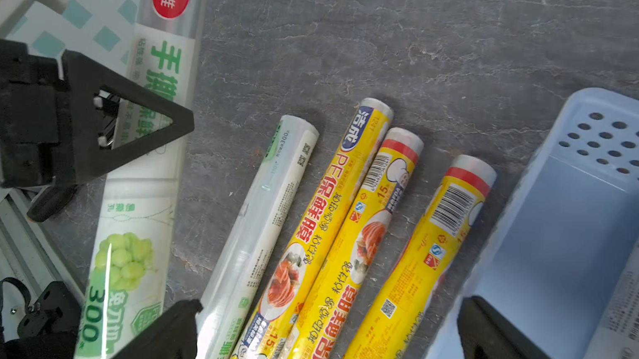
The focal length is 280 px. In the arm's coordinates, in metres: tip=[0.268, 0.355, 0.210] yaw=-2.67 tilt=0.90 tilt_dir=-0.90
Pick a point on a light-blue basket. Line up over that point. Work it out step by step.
Light-blue basket: at (622, 151)
Spot straight below the gripper: (374, 305)
Error right in the image ~ 0.204 m
Error up in the image ~ 0.106 m
Image right, in the arm's axes = (cos(yaw), sin(yaw)) = (cos(-2.67), sin(-2.67)) = (-0.891, -0.454)
Image up, in the arm's axes = (-sin(yaw), cos(yaw)) = (0.454, -0.891)
Move = error right * image right + error up * image up = 0.204 * (-0.891, -0.454) + 0.106 * (0.454, -0.891) = (-0.134, -0.187) m
Goal = tip + move = (0.268, 0.355) + (-0.134, -0.187) = (0.134, 0.168) m
Distance to move = sqrt((-0.134)**2 + (-0.187)**2) = 0.230 m
Lined up before the move (within 0.02 m)? 0.230 >= 0.02, so no
